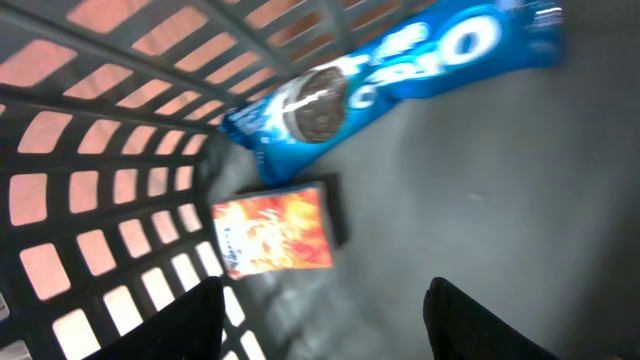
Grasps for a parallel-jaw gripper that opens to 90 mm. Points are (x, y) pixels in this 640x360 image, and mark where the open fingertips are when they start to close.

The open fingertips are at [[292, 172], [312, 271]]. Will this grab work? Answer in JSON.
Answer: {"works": true}

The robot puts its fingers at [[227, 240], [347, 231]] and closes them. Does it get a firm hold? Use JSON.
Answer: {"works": false, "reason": "blocked"}

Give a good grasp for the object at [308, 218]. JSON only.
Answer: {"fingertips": [[273, 171], [293, 275]]}

